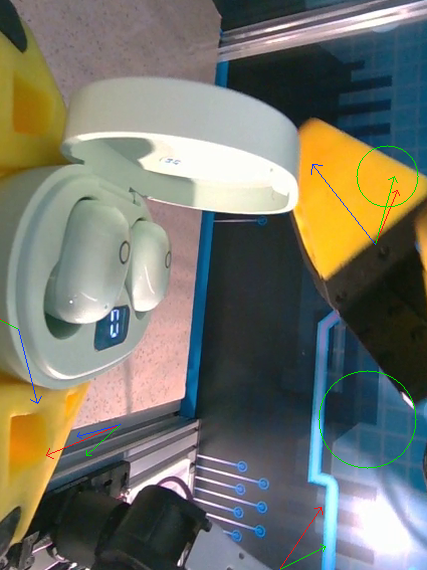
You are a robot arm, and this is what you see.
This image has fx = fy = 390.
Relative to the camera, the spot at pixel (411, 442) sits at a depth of 0.58 meters.
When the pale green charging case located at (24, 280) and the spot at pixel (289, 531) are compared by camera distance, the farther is the spot at pixel (289, 531).
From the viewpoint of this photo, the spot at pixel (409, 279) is 0.16 meters away.
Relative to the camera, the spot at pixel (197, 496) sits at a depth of 0.70 meters.
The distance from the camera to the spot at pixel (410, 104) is 0.63 meters.
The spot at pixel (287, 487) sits 0.64 meters from the camera.
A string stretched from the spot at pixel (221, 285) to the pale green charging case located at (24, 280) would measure 0.68 meters.
